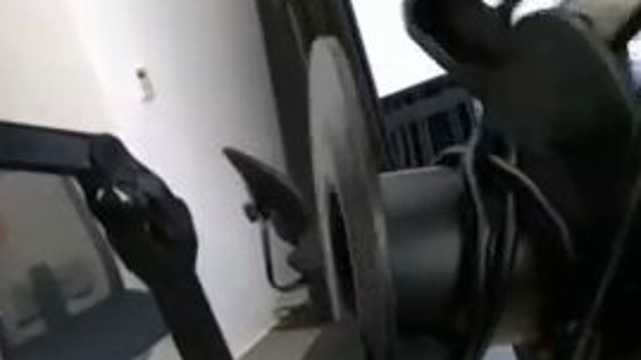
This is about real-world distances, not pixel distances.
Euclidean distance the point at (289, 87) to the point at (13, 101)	105.6 cm
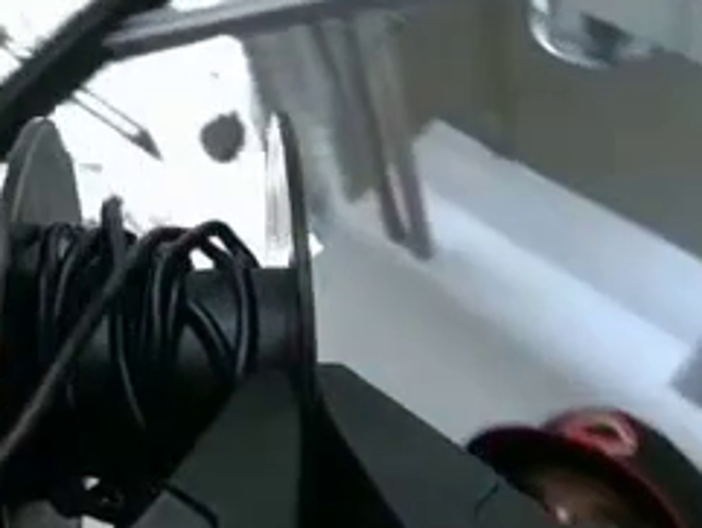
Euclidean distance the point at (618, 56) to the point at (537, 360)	150.4 cm
